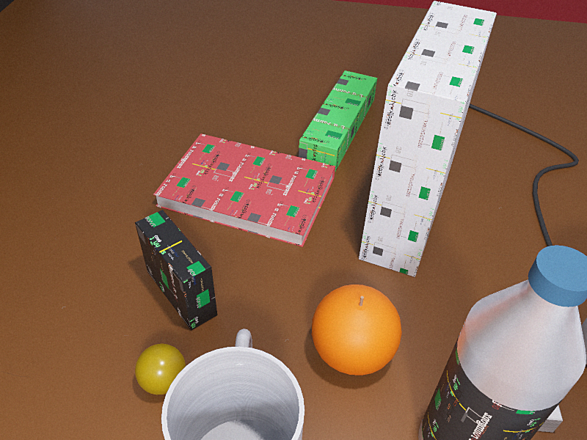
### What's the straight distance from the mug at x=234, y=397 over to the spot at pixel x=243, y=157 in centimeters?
The mug at x=234, y=397 and the spot at pixel x=243, y=157 sit about 31.2cm from each other.

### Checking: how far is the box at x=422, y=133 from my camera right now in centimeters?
The distance from the camera to the box at x=422, y=133 is 43.6cm.

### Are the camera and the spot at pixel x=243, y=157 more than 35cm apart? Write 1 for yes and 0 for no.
1

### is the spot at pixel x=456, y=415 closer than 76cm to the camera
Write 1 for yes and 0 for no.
1

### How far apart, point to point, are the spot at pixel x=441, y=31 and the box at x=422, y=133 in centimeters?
The box at x=422, y=133 lies at a distance from the spot at pixel x=441, y=31 of about 10.7cm.

